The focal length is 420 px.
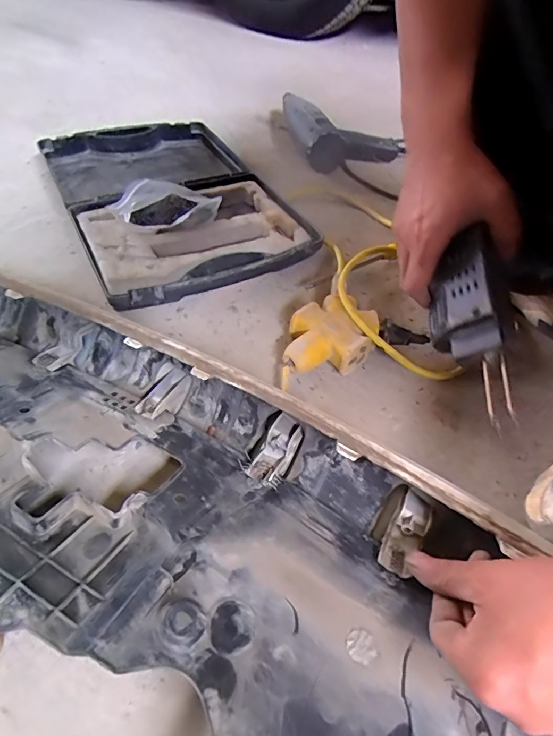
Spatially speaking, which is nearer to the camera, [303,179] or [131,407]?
[131,407]

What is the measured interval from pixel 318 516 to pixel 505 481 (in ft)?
0.586

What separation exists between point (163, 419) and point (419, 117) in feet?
1.112

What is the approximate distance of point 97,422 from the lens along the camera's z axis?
36.1 cm

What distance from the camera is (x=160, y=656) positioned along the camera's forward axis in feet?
0.743

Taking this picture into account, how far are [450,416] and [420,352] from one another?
89 mm

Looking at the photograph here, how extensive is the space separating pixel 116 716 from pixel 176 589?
8.4cm

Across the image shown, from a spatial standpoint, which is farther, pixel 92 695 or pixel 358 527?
pixel 358 527

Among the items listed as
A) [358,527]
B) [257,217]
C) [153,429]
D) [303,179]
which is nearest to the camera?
[358,527]

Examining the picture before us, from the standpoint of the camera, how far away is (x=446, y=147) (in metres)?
0.341

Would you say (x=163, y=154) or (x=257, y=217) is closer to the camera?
(x=257, y=217)

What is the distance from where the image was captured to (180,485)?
0.323 m

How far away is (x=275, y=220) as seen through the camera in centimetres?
59.9

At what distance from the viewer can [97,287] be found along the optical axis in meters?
0.548

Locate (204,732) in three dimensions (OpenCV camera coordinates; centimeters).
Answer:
(-4.3, 21.8, 25.1)

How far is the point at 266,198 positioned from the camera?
2.067ft

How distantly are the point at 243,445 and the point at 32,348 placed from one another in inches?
9.63

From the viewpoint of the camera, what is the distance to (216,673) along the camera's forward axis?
0.741ft

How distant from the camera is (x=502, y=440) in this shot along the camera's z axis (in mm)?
400

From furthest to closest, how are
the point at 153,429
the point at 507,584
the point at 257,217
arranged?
the point at 257,217 > the point at 153,429 > the point at 507,584

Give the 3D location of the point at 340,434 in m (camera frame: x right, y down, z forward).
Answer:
(0.050, 0.052, 0.327)

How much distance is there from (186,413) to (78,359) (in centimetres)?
13.0

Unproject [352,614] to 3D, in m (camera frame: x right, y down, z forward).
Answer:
(0.049, 0.158, 0.269)
